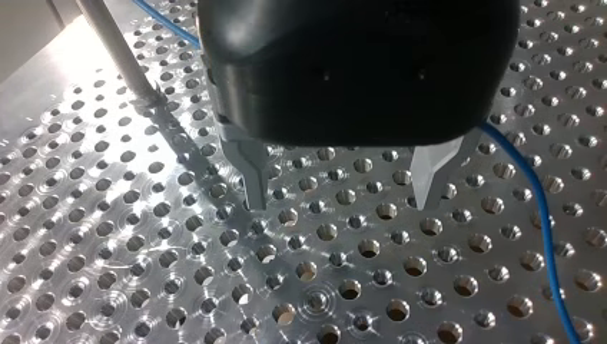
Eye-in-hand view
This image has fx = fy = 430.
**Could you tell me how far apart the spot at pixel (362, 252) and the spot at pixel (173, 136) really are?
[A] 23 centimeters [B] 12 centimeters [C] 43 centimeters [D] 7 centimeters**
B

**How far does the camera sit from the spot at pixel (362, 252)?
[A] 30 centimeters [B] 19 centimeters**
B

**From this vantage point, how far off is the spot at pixel (226, 235)?
[A] 20 centimeters [B] 38 centimeters [C] 11 centimeters**
A

**The spot at pixel (15, 189) — depth?
[A] 15 centimeters [B] 9 centimeters [C] 24 centimeters**
C

**The spot at pixel (563, 85) nearer to the lens than the spot at pixel (26, 129)?
[A] No [B] Yes**
B

**How much more distant from the viewpoint is the spot at pixel (173, 136) than the spot at pixel (43, 317)?
[A] 5 centimeters [B] 7 centimeters**
A

